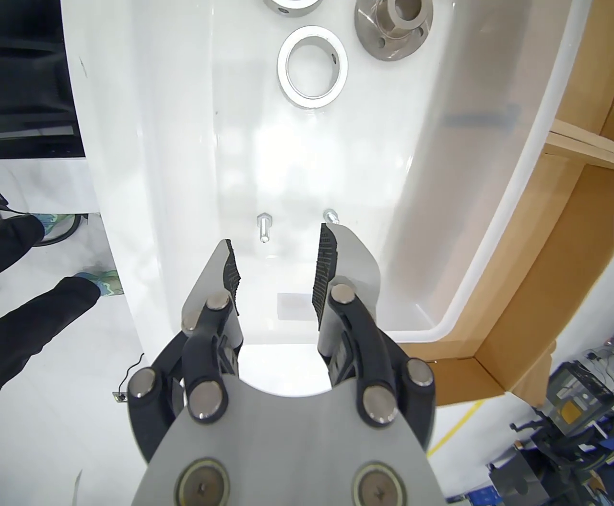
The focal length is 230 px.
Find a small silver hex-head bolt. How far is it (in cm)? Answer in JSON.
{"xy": [263, 225], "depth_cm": 21.3}
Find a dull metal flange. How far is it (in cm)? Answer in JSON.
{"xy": [394, 29], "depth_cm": 14.2}
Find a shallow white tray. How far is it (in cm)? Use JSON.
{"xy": [483, 230], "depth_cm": 13.5}
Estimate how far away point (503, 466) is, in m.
2.738
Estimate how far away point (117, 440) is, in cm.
157.5
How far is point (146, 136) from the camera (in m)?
0.176
